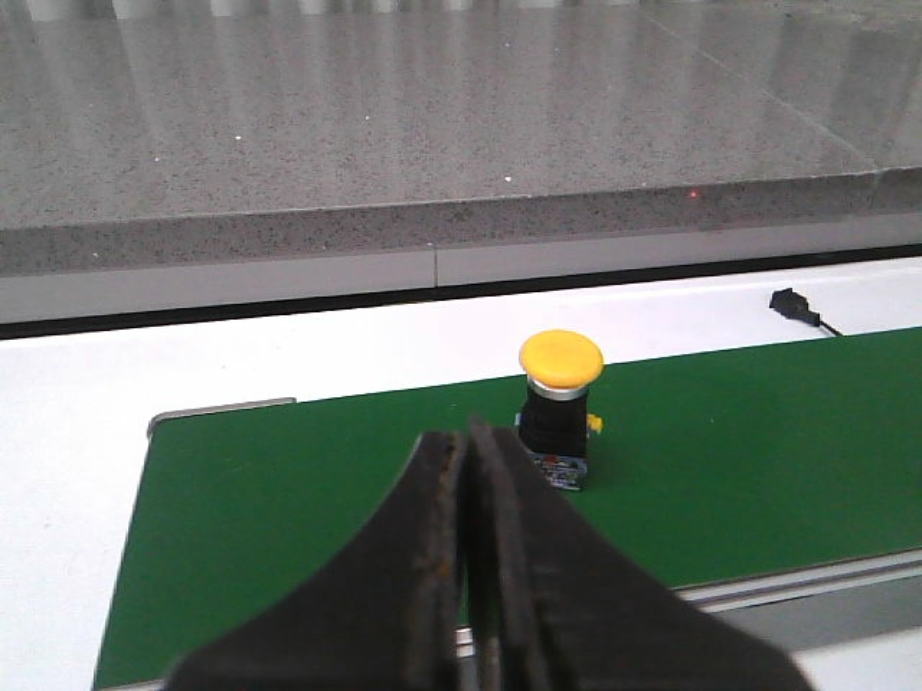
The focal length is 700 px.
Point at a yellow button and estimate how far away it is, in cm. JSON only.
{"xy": [558, 359], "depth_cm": 30.3}
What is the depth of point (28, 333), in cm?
57.2
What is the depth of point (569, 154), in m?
0.622
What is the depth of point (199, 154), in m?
0.619
